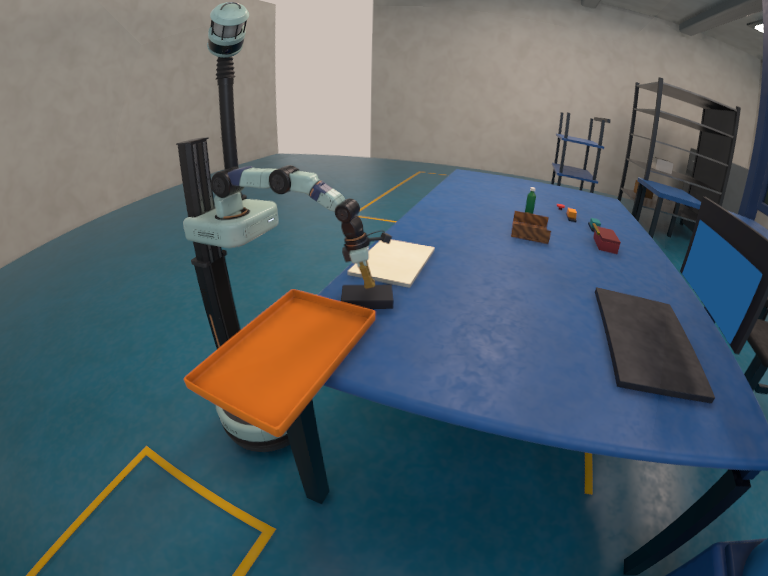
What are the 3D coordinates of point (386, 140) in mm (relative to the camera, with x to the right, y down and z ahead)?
(56, -3324, 7646)

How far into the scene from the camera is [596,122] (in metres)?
5.78

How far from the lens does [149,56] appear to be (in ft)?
14.65

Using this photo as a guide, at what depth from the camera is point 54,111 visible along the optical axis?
10.634 feet

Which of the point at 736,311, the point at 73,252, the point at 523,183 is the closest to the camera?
the point at 736,311

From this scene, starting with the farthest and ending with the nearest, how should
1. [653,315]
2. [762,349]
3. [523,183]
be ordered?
[523,183] → [762,349] → [653,315]

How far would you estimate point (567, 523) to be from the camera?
1110mm

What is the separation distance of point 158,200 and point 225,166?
5.29m

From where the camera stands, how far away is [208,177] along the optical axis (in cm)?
106.1

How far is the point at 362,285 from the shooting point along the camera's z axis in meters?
1.09

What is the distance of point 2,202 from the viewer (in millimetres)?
2849

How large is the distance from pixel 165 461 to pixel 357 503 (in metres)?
0.90

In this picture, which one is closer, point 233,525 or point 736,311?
point 736,311

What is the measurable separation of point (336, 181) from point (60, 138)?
467.9 centimetres

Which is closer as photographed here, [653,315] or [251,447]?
[653,315]

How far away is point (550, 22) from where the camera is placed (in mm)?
5154

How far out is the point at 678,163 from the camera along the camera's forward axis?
5.36 meters

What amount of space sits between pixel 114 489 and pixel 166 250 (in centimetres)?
279.9

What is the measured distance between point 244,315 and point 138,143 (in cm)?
502.8

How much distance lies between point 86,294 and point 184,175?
2.62 metres

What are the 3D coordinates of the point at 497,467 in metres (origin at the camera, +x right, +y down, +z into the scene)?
(0.499, 0.788, 1.392)

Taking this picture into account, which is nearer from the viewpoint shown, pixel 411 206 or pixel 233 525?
pixel 233 525

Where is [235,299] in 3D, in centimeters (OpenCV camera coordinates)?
(-111.4, 8.6, 254.2)
